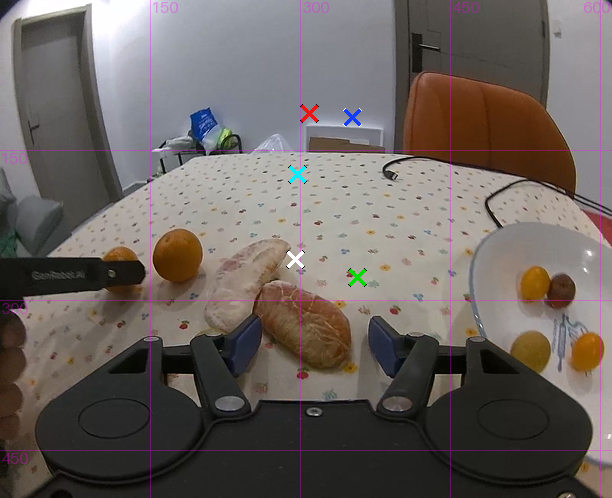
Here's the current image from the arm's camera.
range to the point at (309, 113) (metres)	1.544
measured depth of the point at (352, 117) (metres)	1.486
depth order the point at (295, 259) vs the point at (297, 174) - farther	point at (297, 174)
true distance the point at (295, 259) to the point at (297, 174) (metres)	0.191
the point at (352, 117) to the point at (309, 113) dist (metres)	0.258
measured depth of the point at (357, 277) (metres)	0.206
